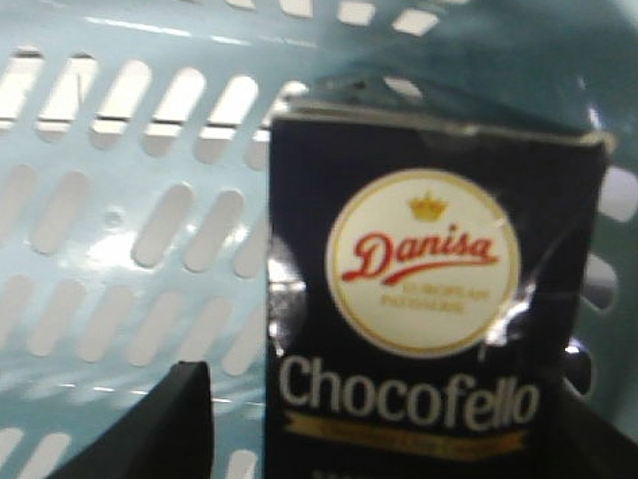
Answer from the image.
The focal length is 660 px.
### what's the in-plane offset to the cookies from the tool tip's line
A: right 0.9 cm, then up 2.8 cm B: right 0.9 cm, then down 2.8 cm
A

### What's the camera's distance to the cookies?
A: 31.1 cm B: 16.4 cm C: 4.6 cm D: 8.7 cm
D

